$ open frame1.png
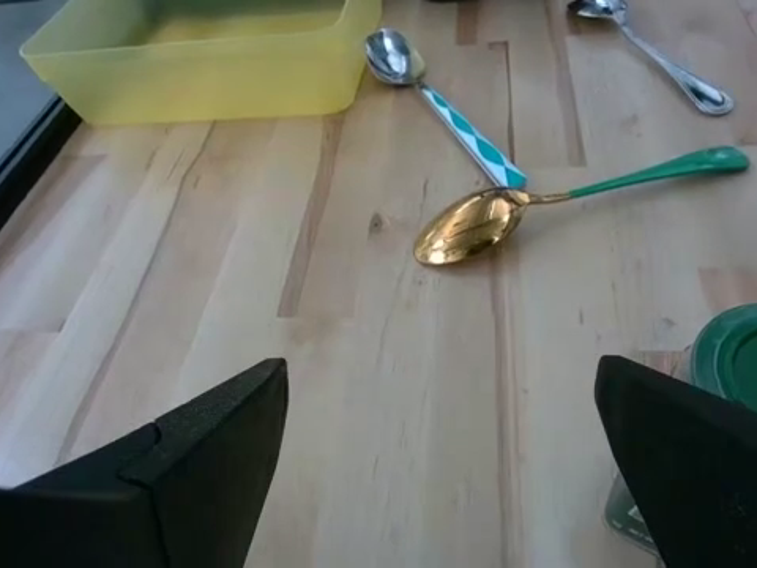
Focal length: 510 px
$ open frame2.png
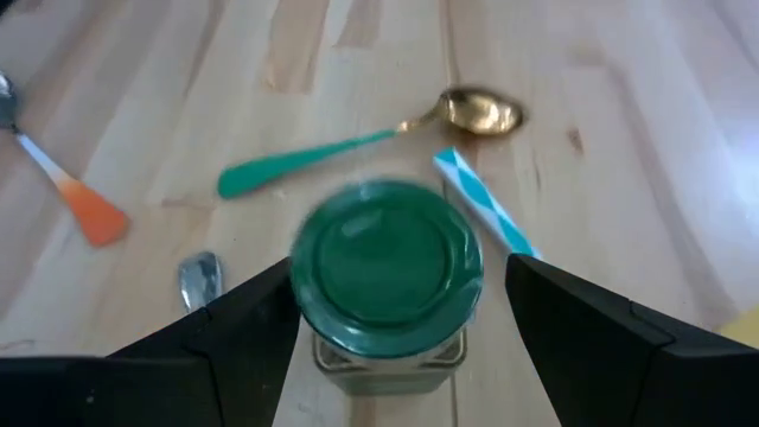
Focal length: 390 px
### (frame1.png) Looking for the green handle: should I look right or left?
right

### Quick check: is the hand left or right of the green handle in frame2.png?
right

